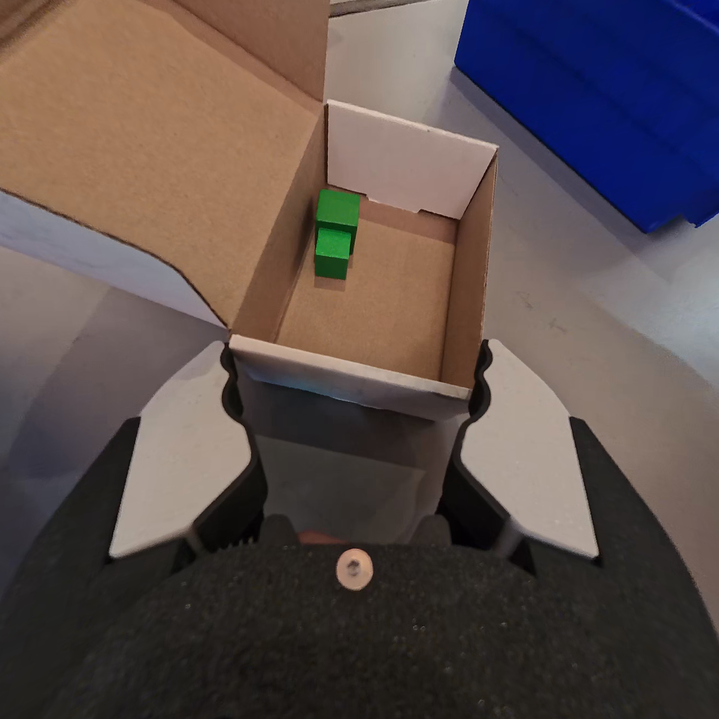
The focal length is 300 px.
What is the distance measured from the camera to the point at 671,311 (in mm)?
227

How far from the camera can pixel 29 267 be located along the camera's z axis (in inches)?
6.72

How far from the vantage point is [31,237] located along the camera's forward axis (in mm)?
72

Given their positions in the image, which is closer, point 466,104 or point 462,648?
point 462,648

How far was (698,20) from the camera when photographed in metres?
0.18

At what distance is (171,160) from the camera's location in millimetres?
121

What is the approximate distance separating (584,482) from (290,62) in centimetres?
21.6

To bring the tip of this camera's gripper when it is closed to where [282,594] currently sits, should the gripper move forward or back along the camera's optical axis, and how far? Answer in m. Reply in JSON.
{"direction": "back", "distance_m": 0.097}

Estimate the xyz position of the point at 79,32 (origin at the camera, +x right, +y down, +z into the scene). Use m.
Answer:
(-0.107, -0.125, 0.115)

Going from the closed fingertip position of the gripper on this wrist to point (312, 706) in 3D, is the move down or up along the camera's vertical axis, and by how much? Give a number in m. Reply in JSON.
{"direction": "down", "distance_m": 0.052}

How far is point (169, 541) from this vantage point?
5.6 cm

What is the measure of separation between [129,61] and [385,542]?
0.23 metres

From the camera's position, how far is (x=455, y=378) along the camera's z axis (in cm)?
14.9

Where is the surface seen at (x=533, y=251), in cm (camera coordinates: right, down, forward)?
(13.4, -8.3, 23.2)

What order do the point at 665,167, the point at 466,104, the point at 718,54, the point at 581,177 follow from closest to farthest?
1. the point at 718,54
2. the point at 665,167
3. the point at 581,177
4. the point at 466,104

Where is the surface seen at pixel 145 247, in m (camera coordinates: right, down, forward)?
(-0.077, -0.040, 0.109)

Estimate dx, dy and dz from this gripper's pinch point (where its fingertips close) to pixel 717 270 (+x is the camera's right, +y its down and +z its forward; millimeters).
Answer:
(301, -64, 109)

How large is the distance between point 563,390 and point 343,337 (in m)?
0.14

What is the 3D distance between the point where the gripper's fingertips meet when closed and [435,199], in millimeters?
130

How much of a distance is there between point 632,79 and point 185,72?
29.4 cm

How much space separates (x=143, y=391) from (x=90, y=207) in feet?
0.29

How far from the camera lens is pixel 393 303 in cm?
19.0

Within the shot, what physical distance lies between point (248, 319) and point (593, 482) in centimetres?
12.6

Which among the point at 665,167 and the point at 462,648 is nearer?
the point at 462,648

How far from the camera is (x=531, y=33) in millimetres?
252

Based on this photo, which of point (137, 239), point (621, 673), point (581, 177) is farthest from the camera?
point (581, 177)

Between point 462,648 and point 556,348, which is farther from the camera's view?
point 556,348
